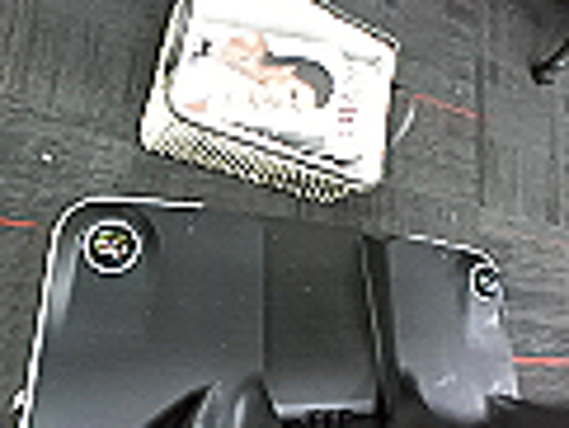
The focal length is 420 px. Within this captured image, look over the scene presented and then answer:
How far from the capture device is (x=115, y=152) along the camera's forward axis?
0.701 m

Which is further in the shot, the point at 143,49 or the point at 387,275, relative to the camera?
the point at 143,49

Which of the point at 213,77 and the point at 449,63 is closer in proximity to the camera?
the point at 213,77

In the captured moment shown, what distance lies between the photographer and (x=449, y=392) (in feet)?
1.878

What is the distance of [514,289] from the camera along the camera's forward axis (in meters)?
1.110

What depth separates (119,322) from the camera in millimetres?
407

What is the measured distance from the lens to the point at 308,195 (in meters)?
0.834

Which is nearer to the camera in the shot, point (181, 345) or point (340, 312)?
point (181, 345)

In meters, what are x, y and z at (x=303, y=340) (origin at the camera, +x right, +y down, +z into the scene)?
(0.024, 0.160, 0.527)

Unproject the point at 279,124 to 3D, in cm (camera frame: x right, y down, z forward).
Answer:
(-0.8, -14.5, 69.0)

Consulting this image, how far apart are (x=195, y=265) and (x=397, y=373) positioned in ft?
0.990

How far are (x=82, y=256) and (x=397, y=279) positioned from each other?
0.400 metres

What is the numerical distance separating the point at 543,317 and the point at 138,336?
1132 millimetres

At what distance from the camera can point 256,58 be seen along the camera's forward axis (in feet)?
2.339

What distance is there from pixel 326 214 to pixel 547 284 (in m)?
0.734

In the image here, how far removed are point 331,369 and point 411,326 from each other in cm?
12.9

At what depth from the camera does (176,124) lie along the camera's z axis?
60.4 cm

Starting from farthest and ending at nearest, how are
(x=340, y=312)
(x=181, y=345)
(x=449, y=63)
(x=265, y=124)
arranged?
(x=449, y=63), (x=265, y=124), (x=340, y=312), (x=181, y=345)

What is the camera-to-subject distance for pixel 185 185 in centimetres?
75.0

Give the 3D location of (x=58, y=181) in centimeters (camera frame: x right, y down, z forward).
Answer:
(-35.5, -5.2, 65.3)

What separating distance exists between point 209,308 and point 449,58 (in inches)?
38.89

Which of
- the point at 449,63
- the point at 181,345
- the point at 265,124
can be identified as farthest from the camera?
the point at 449,63

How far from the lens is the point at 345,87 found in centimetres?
76.8
